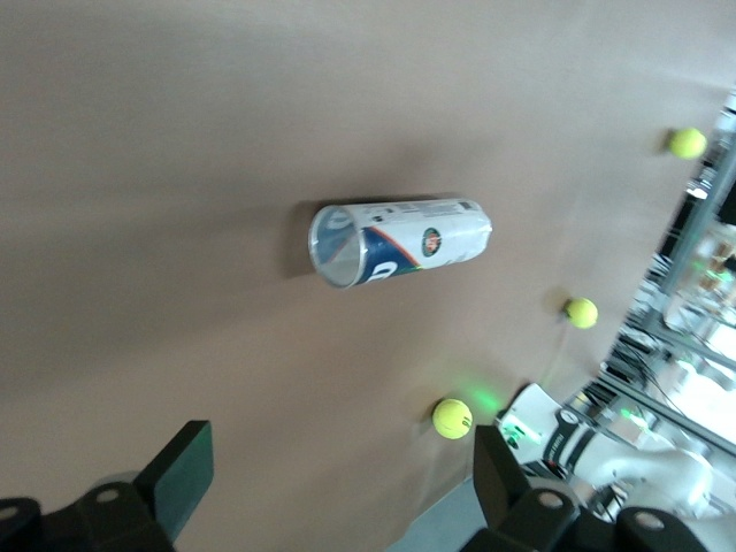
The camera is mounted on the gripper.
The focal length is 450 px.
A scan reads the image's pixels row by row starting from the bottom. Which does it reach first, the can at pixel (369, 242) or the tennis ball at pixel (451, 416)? the tennis ball
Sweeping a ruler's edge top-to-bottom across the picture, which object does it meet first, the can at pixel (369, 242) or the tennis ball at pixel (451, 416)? the can
